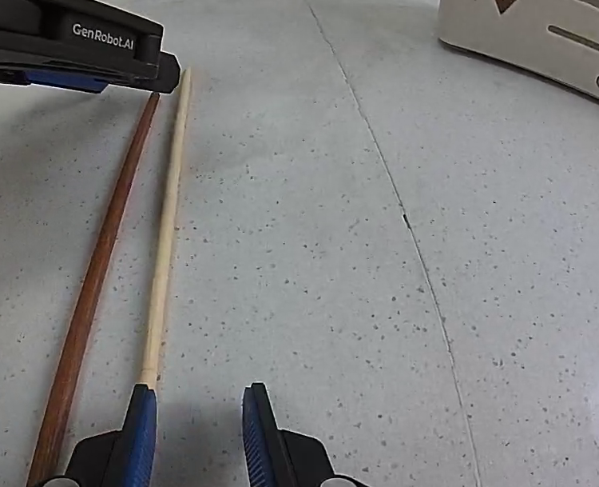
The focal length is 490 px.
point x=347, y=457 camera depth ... 0.122 metres.
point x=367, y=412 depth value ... 0.131 metres.
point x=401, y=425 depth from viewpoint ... 0.128 metres.
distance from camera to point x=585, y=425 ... 0.126 metres.
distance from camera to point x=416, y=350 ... 0.143 metres.
